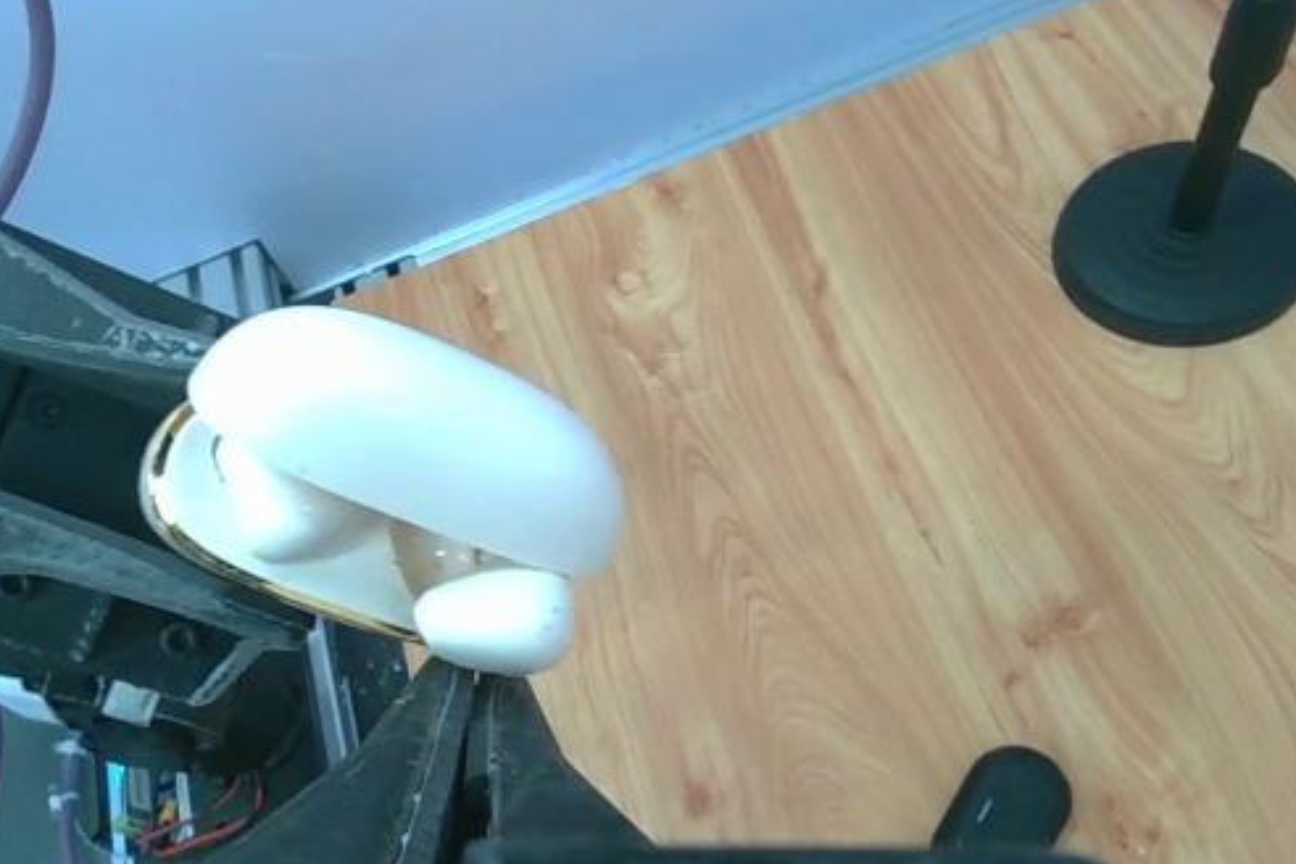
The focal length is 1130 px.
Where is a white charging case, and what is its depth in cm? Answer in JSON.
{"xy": [380, 480], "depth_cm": 11.8}
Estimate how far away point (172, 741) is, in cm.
44.5
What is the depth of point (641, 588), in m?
0.539
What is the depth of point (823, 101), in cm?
65.7
